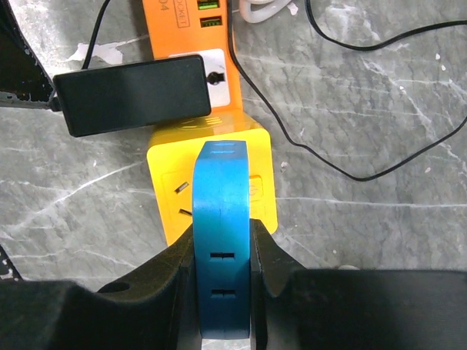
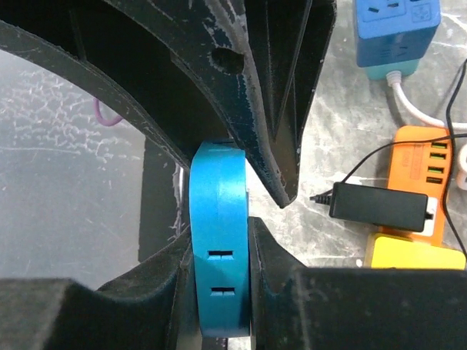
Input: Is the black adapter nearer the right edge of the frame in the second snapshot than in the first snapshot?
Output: yes
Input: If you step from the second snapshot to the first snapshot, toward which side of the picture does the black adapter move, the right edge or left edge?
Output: left edge
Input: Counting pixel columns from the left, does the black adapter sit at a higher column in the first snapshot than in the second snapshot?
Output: no
